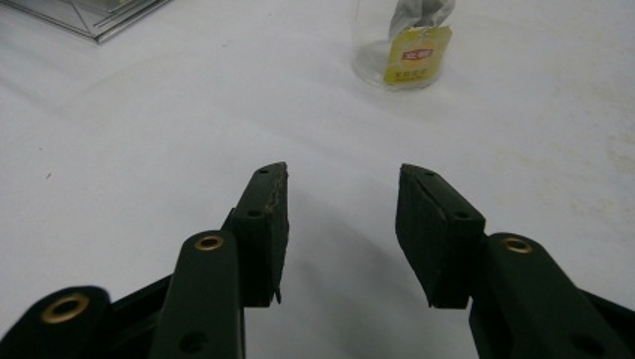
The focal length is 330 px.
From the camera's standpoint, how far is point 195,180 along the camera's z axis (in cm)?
13.9

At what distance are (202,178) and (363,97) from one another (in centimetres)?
8.7

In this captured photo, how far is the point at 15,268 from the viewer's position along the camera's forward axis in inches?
4.66

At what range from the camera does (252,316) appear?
0.106 m

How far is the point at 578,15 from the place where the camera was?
202mm

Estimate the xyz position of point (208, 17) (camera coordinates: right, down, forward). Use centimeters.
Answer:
(-7.3, -10.9, 21.7)

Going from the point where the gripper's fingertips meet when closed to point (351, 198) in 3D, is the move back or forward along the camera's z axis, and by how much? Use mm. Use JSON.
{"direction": "forward", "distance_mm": 18}

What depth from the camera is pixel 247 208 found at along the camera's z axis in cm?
7.5

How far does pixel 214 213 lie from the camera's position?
12.9 centimetres

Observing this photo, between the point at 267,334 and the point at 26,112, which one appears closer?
the point at 267,334

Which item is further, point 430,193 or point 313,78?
point 313,78

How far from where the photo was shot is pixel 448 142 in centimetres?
14.6

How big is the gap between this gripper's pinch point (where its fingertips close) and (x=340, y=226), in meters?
0.016

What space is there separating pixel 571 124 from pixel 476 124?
43mm

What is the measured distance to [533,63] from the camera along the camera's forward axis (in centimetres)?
17.6

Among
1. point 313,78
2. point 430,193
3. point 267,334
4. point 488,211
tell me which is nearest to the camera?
point 430,193

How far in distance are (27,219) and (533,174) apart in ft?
0.681

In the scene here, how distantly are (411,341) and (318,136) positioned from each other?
0.091 m

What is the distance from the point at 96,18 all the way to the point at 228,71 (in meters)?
0.096

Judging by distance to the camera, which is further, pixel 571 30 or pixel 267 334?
pixel 571 30

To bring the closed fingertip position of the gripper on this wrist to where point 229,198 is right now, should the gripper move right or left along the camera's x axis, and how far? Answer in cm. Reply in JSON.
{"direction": "left", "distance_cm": 4.4}

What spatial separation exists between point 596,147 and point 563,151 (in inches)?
0.60

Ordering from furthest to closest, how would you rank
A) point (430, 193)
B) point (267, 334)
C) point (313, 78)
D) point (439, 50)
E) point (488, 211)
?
point (313, 78) > point (439, 50) > point (488, 211) > point (267, 334) > point (430, 193)

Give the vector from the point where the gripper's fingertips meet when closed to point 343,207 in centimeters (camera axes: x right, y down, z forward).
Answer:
(0.2, 0.4, 1.6)

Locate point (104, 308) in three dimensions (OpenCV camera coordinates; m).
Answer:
(-0.035, 0.021, 0.053)

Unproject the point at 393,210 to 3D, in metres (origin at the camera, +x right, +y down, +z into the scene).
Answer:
(0.030, 0.012, 0.127)

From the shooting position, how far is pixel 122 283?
0.113 metres
